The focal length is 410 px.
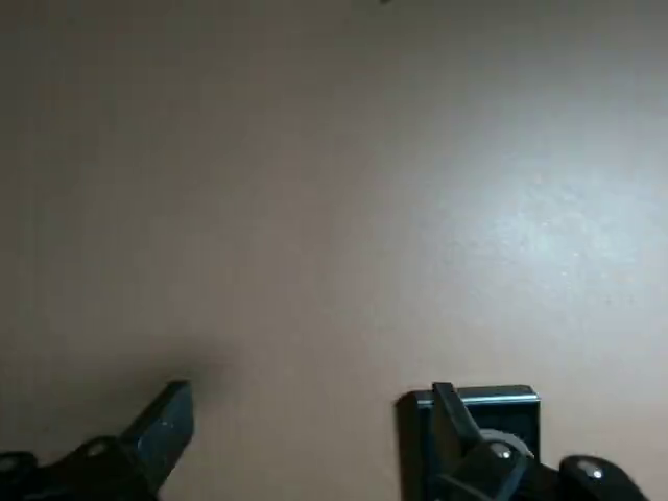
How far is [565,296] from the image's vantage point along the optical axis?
0.246m

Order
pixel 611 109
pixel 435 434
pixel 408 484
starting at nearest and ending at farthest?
pixel 435 434
pixel 611 109
pixel 408 484

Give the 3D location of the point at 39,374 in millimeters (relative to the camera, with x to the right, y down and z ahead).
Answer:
(-196, 78, 266)

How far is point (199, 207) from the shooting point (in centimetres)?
24.9

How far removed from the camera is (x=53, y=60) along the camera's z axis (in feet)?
0.798

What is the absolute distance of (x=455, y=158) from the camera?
0.239 meters

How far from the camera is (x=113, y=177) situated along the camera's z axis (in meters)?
0.250

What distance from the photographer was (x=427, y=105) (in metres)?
0.237

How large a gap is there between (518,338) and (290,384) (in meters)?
0.146

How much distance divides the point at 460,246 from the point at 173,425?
18.4 centimetres

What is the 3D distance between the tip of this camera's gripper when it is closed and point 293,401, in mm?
114

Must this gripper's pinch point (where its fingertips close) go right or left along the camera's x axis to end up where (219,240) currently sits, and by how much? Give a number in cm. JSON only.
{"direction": "left", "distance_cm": 6.4}

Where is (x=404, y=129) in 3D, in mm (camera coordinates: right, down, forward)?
(41, -75, 239)

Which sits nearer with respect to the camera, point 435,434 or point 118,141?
point 435,434

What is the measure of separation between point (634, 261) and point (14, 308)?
0.391m

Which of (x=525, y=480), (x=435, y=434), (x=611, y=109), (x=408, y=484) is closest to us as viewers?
(x=525, y=480)

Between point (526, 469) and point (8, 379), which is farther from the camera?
point (8, 379)

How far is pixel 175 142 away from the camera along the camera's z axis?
0.806 feet

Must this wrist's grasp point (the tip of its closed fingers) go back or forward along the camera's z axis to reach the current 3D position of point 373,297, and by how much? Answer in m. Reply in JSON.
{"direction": "forward", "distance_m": 0.095}

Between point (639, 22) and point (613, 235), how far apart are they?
0.120 metres

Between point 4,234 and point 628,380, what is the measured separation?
405mm

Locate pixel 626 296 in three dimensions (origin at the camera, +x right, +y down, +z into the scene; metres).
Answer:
(0.177, 0.025, 0.244)

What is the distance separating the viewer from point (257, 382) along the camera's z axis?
0.853 ft

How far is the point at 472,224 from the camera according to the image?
24.3 cm

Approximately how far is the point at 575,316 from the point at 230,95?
0.249m

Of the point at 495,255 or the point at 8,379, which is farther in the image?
the point at 8,379

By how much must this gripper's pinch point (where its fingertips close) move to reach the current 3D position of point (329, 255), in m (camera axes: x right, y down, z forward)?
(0.004, -0.051, 0.093)
